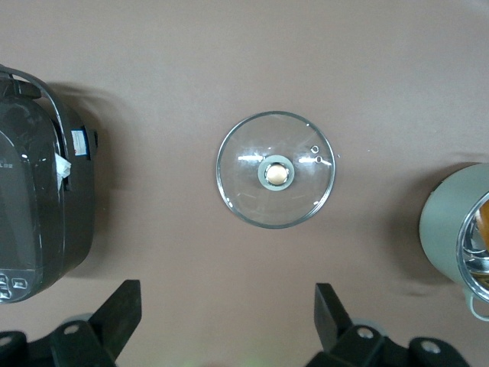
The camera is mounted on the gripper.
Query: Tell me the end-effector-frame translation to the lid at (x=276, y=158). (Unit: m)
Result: Right: 0.065 m / up: 0.080 m / forward: 0.411 m.
